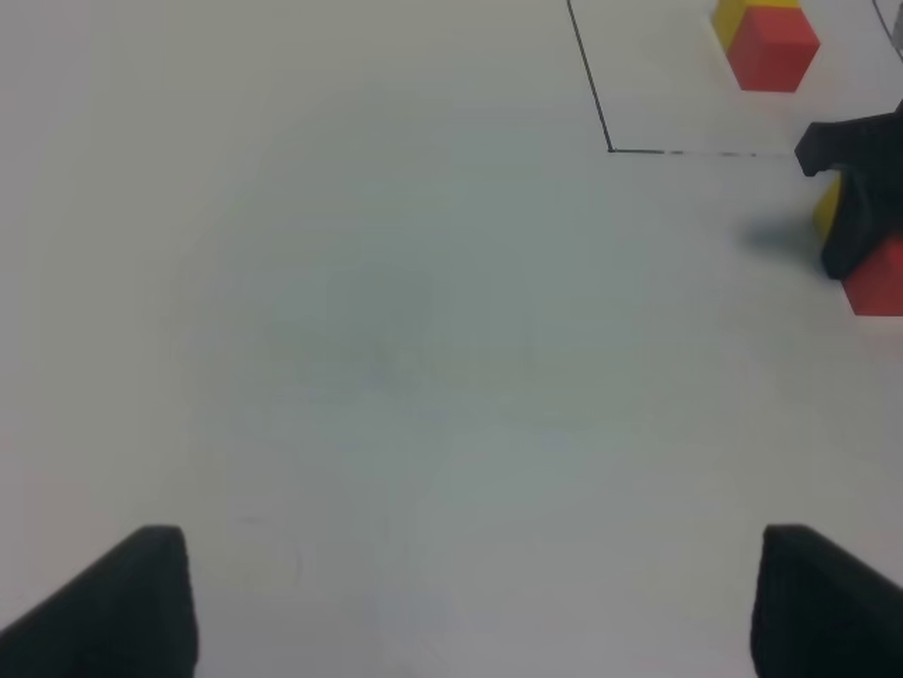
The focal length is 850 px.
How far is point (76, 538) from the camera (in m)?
0.35
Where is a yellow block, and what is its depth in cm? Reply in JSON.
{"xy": [826, 211], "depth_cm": 50.5}
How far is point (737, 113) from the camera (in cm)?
57.8
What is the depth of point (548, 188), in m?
0.51
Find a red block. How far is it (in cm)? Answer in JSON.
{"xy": [772, 50], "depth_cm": 56.9}
